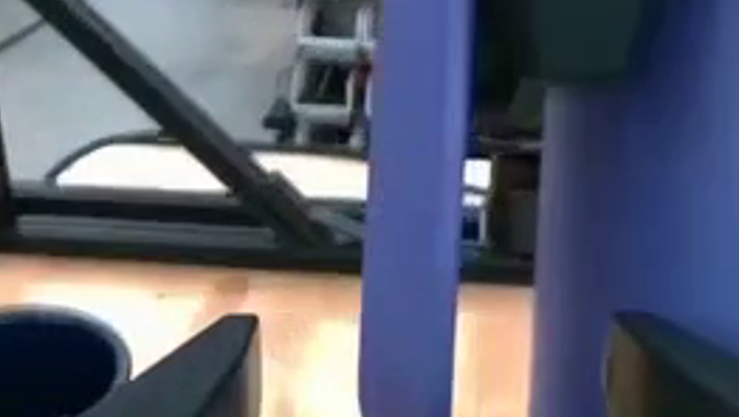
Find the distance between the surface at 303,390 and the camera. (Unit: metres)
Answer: It's 0.48 metres away.
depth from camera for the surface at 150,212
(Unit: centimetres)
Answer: 61 centimetres.
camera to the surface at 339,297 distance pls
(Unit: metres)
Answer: Somewhere near 0.55 metres.
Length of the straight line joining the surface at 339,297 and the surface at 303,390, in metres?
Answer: Around 0.09 metres.
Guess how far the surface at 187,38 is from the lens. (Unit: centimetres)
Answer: It's 352 centimetres away.
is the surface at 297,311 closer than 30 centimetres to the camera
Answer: No
